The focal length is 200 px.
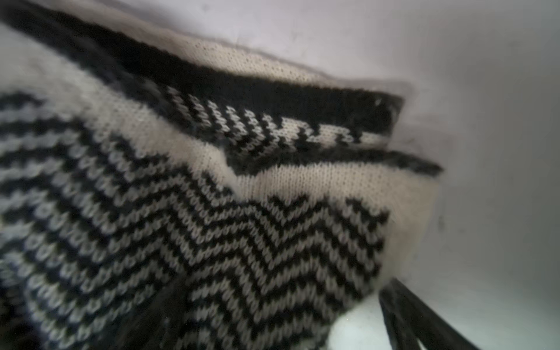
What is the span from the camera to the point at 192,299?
0.298 ft

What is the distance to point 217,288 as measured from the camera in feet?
0.299

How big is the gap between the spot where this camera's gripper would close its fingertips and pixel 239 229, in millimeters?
32

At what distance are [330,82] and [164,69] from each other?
0.088 m

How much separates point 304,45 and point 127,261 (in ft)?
0.429

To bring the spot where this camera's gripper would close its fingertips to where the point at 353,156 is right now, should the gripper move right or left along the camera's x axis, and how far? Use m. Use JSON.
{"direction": "right", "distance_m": 0.035}

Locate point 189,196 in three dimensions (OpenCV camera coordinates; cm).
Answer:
(-4.7, 1.1, 10.2)

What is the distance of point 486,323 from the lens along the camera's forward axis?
0.353ft

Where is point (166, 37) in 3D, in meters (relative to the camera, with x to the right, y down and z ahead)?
(-0.060, -0.068, 0.105)

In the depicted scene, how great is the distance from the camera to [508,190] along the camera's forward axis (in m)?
0.101

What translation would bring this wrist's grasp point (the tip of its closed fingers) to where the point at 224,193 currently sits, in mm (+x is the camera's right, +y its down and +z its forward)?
(-29, -41, 8)

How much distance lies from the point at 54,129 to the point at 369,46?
0.480 feet

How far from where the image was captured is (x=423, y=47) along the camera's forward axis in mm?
98

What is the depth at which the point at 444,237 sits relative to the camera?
0.106 metres

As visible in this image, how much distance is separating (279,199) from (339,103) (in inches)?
2.14

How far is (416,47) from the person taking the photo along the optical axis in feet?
0.324

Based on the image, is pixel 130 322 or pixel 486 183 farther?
pixel 486 183

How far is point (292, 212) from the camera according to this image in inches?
3.82

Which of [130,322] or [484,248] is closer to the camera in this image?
[130,322]

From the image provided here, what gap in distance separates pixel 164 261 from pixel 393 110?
5.28 inches

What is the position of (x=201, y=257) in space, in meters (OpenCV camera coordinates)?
(-0.038, 0.038, 0.096)

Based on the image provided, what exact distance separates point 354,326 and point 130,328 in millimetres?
111

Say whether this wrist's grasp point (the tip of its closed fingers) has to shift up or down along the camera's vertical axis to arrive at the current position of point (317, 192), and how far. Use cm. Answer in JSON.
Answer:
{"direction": "up", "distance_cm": 4.2}

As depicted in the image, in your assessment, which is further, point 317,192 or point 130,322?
point 317,192

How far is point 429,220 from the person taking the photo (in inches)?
4.15
